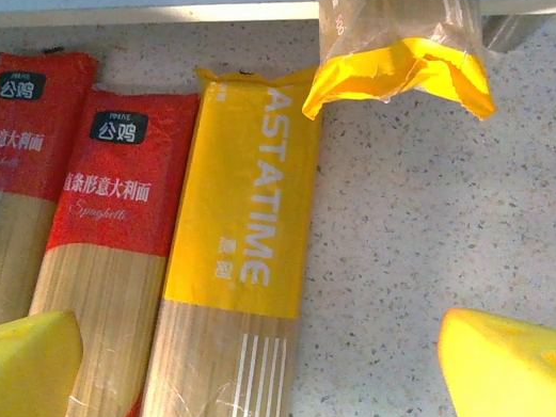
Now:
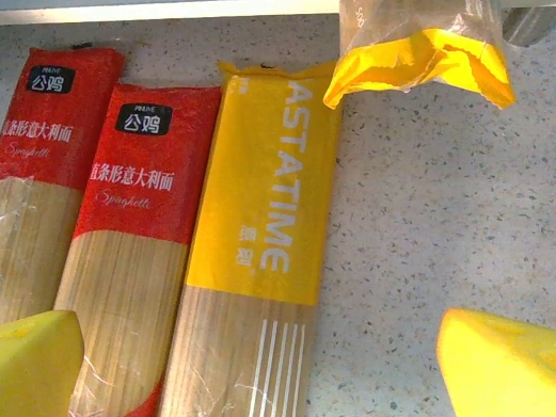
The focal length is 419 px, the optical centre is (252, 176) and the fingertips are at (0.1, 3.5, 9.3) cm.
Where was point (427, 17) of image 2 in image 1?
[407, 26]
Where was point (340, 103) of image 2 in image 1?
[320, 113]
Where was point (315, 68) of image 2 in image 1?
[295, 74]
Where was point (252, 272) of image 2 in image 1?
[231, 285]
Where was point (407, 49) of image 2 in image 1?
[386, 58]
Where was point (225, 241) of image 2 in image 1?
[204, 254]
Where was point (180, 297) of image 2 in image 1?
[158, 312]
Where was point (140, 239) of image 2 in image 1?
[116, 252]
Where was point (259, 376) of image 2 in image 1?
[239, 392]
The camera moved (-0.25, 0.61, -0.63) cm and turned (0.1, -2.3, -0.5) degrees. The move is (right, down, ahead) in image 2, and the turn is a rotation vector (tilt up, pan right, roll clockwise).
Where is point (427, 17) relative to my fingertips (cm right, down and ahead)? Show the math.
Same point in image 1: (407, 26)
Lens distortion: small
Corrected for the turn = (407, 26) rotated by (-0.1, 2.3, 0.5) degrees = (428, 26)
Disparity in y = 26 - 17 = 9 px, too small to triangulate
Depth by eye ≈ 17.3 cm
Right of the camera = (x - centre x) * depth / focal length = (427 - 252) * 17.3 / 419 = 7.2 cm
Down from the camera = (y - centre y) * depth / focal length = (17 - 176) * 17.3 / 419 = -6.6 cm
Offset = (right, down, depth) - fingertips = (7.2, -6.6, 17.3) - (0.1, 3.5, 9.3) = (7.1, -10.1, 8.0) cm
Between the fingers? no
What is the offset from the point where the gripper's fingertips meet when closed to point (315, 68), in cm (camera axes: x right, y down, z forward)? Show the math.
Same point in image 1: (295, 74)
Lens distortion: small
Corrected for the turn = (295, 74) rotated by (-0.1, 2.3, 0.5) degrees = (313, 75)
Disparity in y = 75 - 68 = 7 px, too small to triangulate
Depth by eye ≈ 26.2 cm
Right of the camera = (x - centre x) * depth / focal length = (315 - 252) * 26.2 / 419 = 3.9 cm
Down from the camera = (y - centre y) * depth / focal length = (68 - 176) * 26.2 / 419 = -6.8 cm
Offset = (right, down, depth) - fingertips = (3.9, -6.8, 26.2) - (0.1, 3.5, 9.3) = (3.8, -10.3, 16.9) cm
Between the fingers? no
